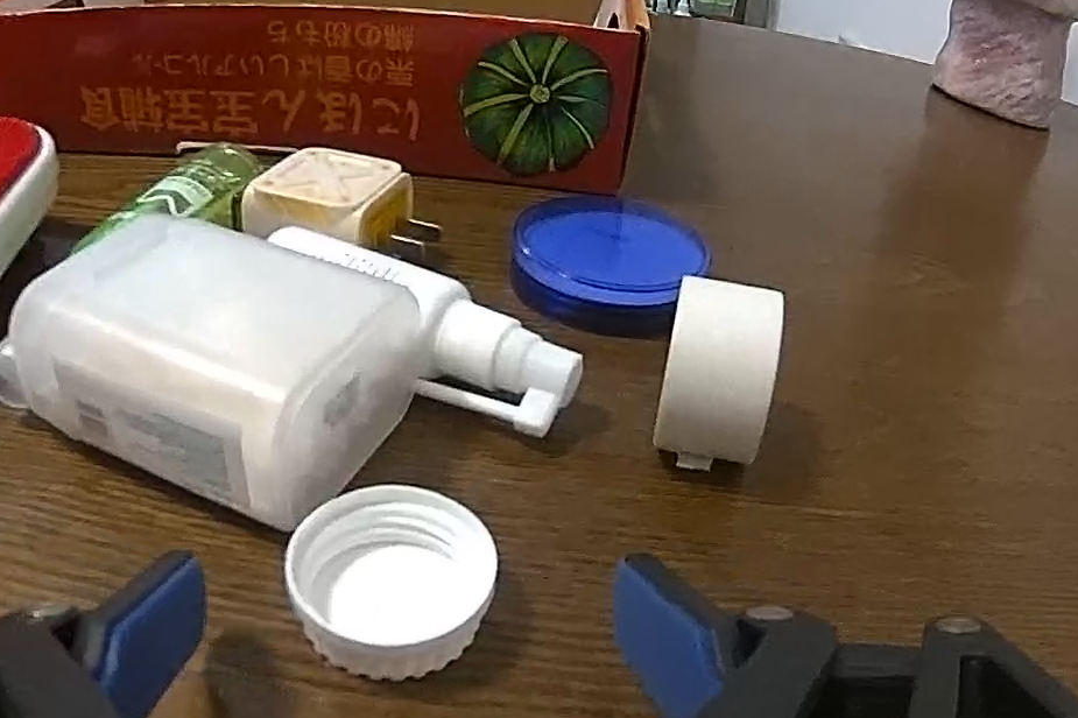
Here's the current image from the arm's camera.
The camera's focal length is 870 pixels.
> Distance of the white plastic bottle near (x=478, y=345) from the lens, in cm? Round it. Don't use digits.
Twenty-two centimetres.
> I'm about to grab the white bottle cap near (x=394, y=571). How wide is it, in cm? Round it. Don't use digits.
Four centimetres.
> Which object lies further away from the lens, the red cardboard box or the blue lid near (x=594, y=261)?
The red cardboard box.
